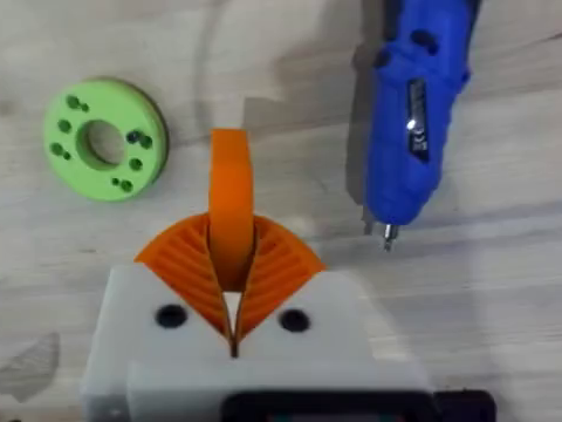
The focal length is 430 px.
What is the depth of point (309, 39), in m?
0.284
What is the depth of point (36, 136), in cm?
33.7
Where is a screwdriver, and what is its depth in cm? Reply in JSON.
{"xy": [422, 58], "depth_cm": 24.3}
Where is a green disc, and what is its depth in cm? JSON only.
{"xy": [104, 100], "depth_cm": 29.8}
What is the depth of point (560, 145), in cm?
28.8
